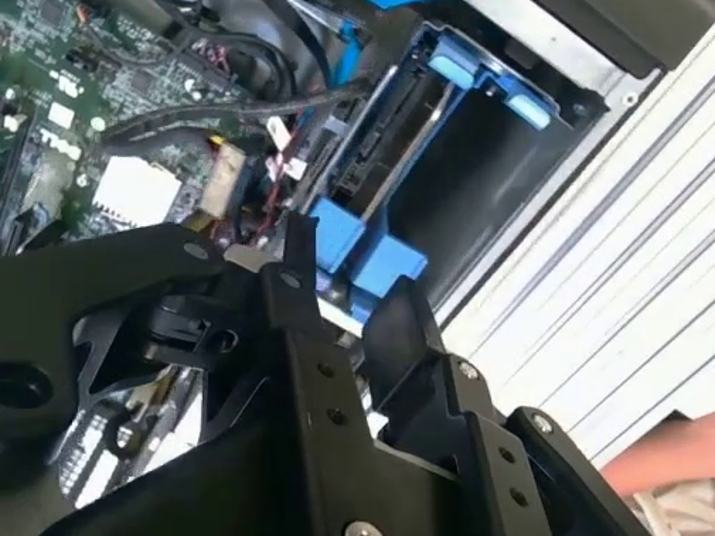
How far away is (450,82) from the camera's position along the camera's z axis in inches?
8.17

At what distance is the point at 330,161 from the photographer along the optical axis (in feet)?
0.769

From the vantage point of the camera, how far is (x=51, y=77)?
0.333m

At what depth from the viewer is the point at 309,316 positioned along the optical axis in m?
0.107

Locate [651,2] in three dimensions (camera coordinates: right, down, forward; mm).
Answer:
(89, -81, 177)

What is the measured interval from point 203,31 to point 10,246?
0.655 feet

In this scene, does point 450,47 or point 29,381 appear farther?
point 450,47

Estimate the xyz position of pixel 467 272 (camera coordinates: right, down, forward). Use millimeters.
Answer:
(44, 2, 228)

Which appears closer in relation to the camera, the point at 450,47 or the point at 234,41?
the point at 450,47

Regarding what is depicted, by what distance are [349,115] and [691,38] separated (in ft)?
0.429

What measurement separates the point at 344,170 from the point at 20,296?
0.521 ft

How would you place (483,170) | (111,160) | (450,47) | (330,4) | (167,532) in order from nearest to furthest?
(167,532)
(330,4)
(450,47)
(483,170)
(111,160)

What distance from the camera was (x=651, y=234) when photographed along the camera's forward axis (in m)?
0.385

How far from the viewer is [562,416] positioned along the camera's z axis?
0.463 metres

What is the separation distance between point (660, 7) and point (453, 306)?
12.1cm

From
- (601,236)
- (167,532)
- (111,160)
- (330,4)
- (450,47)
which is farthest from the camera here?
(601,236)

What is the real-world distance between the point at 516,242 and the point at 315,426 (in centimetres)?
15.8

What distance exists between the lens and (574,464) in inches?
4.19

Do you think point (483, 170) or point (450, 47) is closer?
point (450, 47)

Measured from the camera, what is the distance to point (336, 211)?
22.4cm

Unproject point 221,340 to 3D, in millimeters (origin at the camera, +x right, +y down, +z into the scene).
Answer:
(-28, 15, 113)

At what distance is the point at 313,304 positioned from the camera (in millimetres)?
111

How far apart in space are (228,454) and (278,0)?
20.9cm
